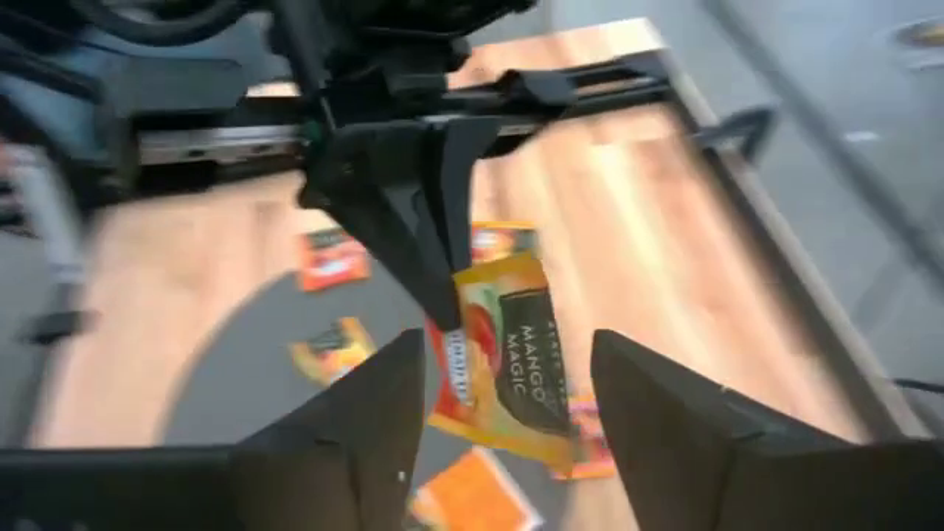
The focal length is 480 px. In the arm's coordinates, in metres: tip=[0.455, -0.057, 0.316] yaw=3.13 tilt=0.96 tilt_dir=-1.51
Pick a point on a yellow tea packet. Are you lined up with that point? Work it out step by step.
Yellow tea packet: pixel (515, 362)
Spot straight below the gripper: (517, 417)
Offset right in the image ≈ 0.001 m
Offset up in the image ≈ 0.016 m
Image right, in the arm's axes = (cos(yaw), sin(yaw)) = (cos(3.13), sin(3.13)) = (-1.000, 0.012)
Image up, in the arm's axes = (-sin(yaw), cos(yaw)) = (-0.012, -1.000)
Move = offset right * image right + offset up * image up = 0.001 * (-1.000, 0.012) + 0.016 * (-0.012, -1.000) = (-0.001, -0.016) m
New position = tip + move = (0.455, -0.057) + (-0.001, -0.016) = (0.454, -0.073) m
Distance to move = sqrt((-0.001)^2 + (-0.016)^2) = 0.016 m
Lined up (within 0.02 m)? 0.016 < 0.02, so yes
